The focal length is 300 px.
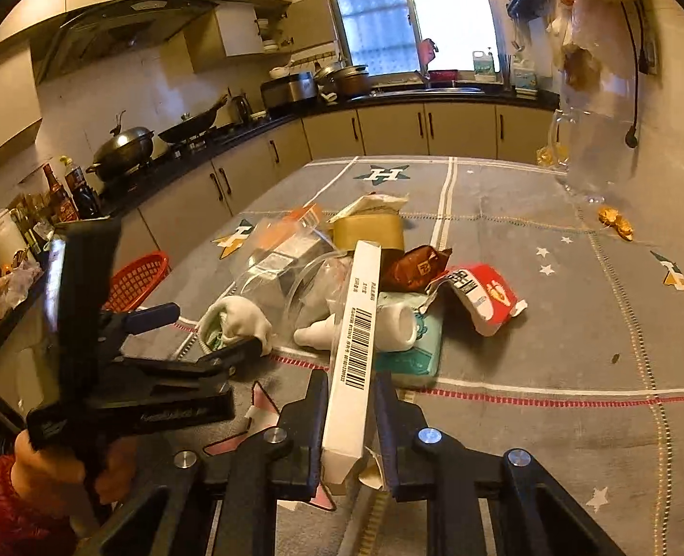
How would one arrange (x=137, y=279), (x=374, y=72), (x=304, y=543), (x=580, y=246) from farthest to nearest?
(x=374, y=72) > (x=137, y=279) > (x=580, y=246) > (x=304, y=543)

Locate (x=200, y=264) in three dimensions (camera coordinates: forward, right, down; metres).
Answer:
(0.376, -0.195, -0.021)

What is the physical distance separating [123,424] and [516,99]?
1672mm

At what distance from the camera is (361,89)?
5.450 ft

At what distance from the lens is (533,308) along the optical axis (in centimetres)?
21.5

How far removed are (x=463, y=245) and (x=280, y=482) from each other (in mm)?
298

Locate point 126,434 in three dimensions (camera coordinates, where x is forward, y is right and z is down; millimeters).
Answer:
(100, -105, 73)

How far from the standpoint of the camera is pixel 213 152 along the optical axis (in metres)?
1.08

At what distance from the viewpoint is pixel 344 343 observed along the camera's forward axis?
0.12 metres

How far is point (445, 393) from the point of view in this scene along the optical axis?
0.582 feet

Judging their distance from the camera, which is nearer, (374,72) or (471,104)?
(471,104)

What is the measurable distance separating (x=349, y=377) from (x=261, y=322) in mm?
119

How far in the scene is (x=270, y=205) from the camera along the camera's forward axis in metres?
0.49

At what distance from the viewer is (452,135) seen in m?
1.33

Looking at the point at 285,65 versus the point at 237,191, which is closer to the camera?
the point at 237,191

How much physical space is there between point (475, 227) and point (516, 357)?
18.9 cm

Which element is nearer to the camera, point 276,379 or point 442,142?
point 276,379

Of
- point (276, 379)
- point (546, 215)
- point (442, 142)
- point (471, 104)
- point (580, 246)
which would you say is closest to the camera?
point (276, 379)

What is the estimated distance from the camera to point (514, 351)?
0.19 metres

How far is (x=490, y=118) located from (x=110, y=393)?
1617mm

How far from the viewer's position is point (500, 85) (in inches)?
53.71

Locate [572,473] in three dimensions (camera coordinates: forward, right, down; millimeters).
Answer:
(105, 138, 112)

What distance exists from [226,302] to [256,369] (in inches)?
2.33
